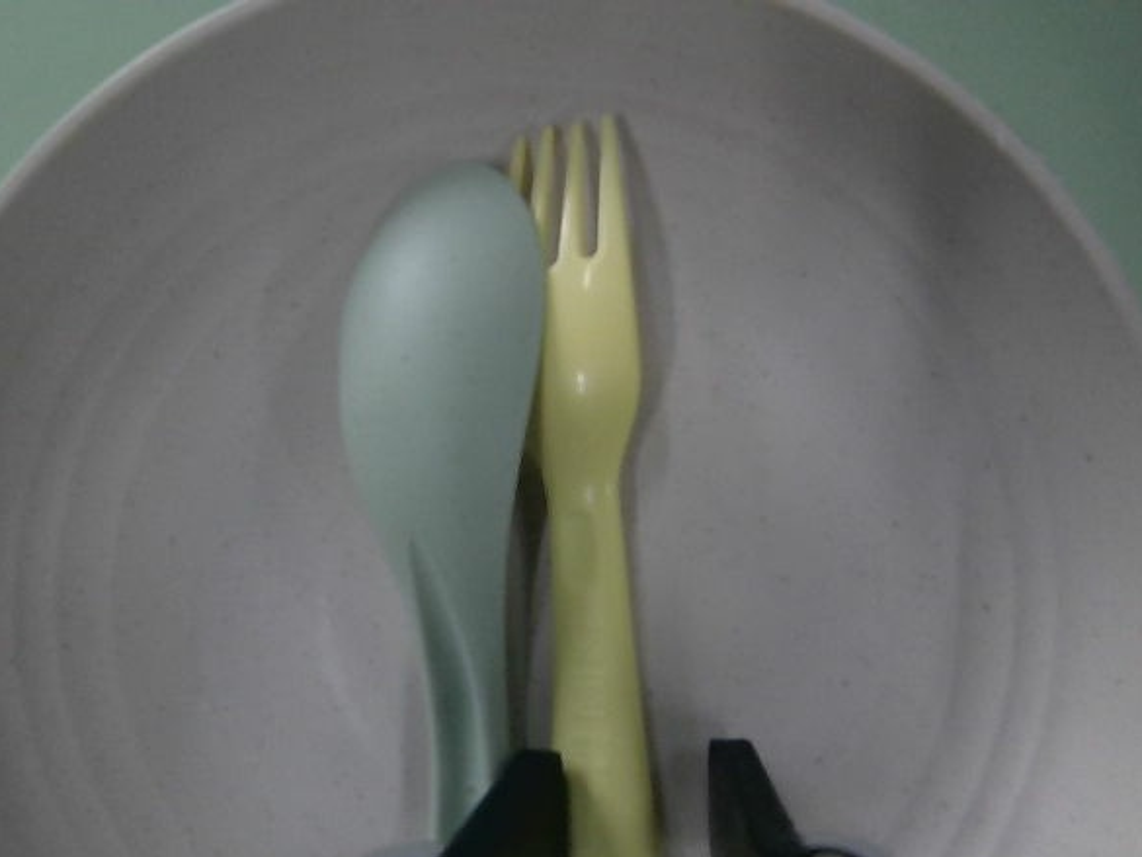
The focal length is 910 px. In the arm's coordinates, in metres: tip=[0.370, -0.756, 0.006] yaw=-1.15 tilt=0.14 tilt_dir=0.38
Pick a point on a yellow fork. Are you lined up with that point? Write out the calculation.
Yellow fork: pixel (592, 489)
Spot straight below the gripper: (627, 797)
Error right in the picture: about -0.005 m
Error up in the picture: about 0.055 m
Picture right, in the arm's axes = (cos(yaw), sin(yaw)) = (cos(-1.15), sin(-1.15)) = (0.408, -0.913)
Picture up, in the arm's axes = (-sin(yaw), cos(yaw)) = (0.913, 0.408)
Move = error right * picture right + error up * picture up = -0.005 * (0.408, -0.913) + 0.055 * (0.913, 0.408) = (0.048, 0.027) m
Goal = tip + move = (0.370, -0.756) + (0.048, 0.027) = (0.418, -0.729) m
Distance to move = sqrt(0.048^2 + 0.027^2) = 0.055 m
Lined up (within 0.02 m)? 0.055 >= 0.02, so no
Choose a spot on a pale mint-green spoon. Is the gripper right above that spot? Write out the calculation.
Pale mint-green spoon: pixel (438, 391)
Spot straight below the gripper: (627, 797)
Error right in the picture: about -0.030 m
Error up in the picture: about 0.070 m
Picture right, in the arm's axes = (cos(yaw), sin(yaw)) = (cos(-1.15), sin(-1.15)) = (0.408, -0.913)
Picture up, in the arm's axes = (-sin(yaw), cos(yaw)) = (0.913, 0.408)
Move = error right * picture right + error up * picture up = -0.030 * (0.408, -0.913) + 0.070 * (0.913, 0.408) = (0.052, 0.056) m
Goal = tip + move = (0.370, -0.756) + (0.052, 0.056) = (0.422, -0.700) m
Distance to move = sqrt(0.052^2 + 0.056^2) = 0.076 m
Lined up (within 0.02 m)? 0.076 >= 0.02, so no
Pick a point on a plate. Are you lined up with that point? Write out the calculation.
Plate: pixel (908, 489)
Spot straight below the gripper: (627, 797)
Error right in the picture: about 0.051 m
Error up in the picture: about 0.054 m
Picture right, in the arm's axes = (cos(yaw), sin(yaw)) = (cos(-1.15), sin(-1.15)) = (0.408, -0.913)
Picture up, in the arm's axes = (-sin(yaw), cos(yaw)) = (0.913, 0.408)
Move = error right * picture right + error up * picture up = 0.051 * (0.408, -0.913) + 0.054 * (0.913, 0.408) = (0.070, -0.025) m
Goal = tip + move = (0.370, -0.756) + (0.070, -0.025) = (0.440, -0.781) m
Distance to move = sqrt(0.070^2 + (-0.025)^2) = 0.074 m
Lined up (within 0.02 m)? 0.074 >= 0.02, so no
